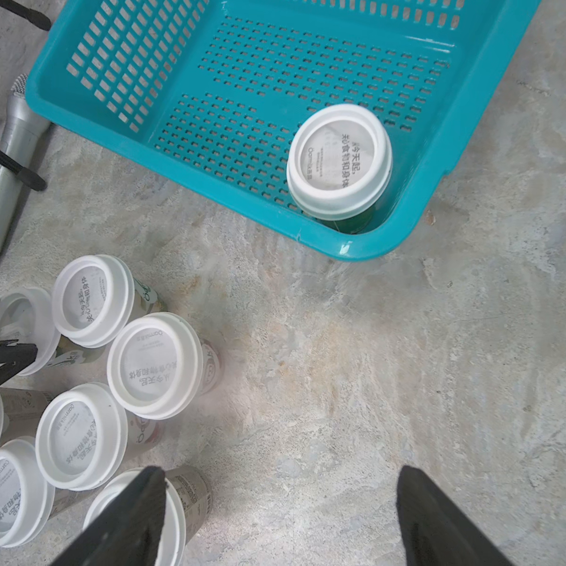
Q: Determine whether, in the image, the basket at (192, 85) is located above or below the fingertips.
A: Above
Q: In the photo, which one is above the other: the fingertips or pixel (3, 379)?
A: Pixel (3, 379)
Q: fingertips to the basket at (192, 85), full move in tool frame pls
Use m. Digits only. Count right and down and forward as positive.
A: -0.108, -0.129, 0.371
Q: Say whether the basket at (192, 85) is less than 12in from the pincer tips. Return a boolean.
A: False
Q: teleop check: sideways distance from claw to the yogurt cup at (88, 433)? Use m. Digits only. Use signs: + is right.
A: -0.148
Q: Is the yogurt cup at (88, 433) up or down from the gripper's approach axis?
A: down
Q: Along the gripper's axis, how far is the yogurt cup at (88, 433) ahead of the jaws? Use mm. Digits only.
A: 109
